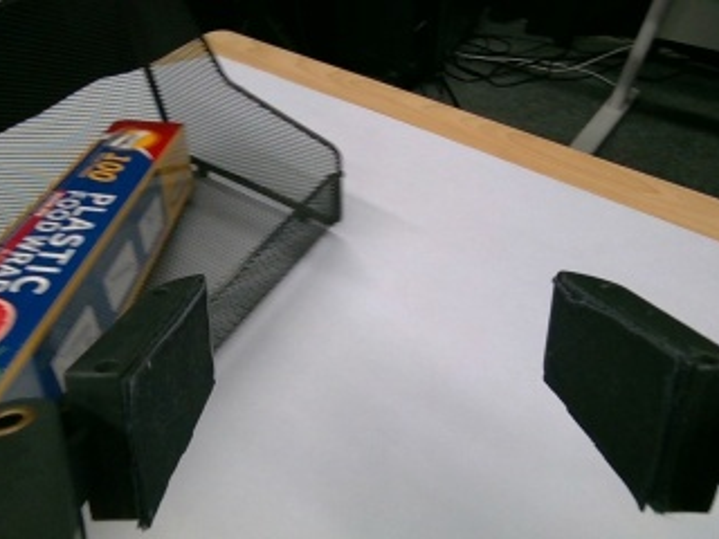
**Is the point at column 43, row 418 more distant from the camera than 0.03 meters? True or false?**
True

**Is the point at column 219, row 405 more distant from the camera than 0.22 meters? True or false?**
True

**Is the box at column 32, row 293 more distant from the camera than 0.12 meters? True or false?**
True

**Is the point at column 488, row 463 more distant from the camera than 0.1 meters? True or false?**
True

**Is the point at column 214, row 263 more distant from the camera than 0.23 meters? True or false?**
True

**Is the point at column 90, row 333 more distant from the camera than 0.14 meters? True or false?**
True

